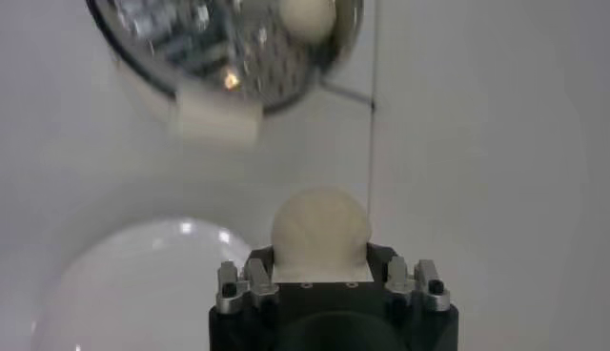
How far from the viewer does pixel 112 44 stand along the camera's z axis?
0.307m

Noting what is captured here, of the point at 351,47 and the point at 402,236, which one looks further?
the point at 402,236

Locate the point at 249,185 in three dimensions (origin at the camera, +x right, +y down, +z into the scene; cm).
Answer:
(-9.6, 0.7, 51.9)

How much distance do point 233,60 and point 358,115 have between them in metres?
0.317

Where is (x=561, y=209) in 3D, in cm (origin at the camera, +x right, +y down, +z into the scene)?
(26.9, 3.0, 32.8)

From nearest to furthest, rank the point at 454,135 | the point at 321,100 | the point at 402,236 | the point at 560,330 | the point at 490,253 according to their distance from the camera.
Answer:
the point at 560,330
the point at 490,253
the point at 454,135
the point at 402,236
the point at 321,100

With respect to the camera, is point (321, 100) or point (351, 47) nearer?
point (351, 47)

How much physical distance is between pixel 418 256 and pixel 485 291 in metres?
0.115

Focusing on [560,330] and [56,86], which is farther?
[56,86]

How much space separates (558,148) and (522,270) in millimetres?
141

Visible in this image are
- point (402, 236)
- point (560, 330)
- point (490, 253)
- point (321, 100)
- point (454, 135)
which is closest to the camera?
point (560, 330)

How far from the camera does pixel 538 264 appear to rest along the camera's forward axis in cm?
34.0

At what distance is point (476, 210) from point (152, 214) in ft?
1.475

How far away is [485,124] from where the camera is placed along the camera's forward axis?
0.421 m

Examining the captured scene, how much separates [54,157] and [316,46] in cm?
37.4

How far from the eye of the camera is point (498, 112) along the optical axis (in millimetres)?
409

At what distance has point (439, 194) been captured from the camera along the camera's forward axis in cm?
47.2

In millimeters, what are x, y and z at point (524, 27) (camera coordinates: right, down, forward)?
(277, -196, 396)

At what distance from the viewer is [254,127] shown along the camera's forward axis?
1.076 feet

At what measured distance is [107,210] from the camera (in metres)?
0.427

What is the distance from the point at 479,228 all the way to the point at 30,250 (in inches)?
22.51

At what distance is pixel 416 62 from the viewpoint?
56.6 cm

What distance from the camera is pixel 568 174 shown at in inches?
12.91
